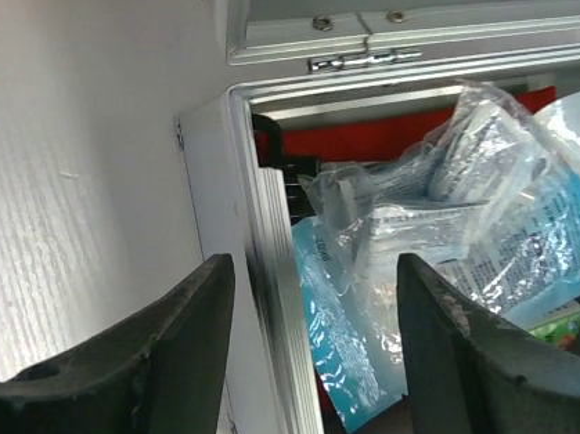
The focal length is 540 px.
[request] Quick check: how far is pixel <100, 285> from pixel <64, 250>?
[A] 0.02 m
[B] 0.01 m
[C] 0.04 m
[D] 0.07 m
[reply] [A] 0.02 m
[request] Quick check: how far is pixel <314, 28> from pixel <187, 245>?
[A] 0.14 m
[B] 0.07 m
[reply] [A] 0.14 m
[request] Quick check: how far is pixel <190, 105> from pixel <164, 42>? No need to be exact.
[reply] 0.03 m
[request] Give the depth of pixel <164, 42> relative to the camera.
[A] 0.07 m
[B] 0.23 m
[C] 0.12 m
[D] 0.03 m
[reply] [B] 0.23 m
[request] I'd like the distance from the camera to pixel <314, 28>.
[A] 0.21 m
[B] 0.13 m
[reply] [B] 0.13 m
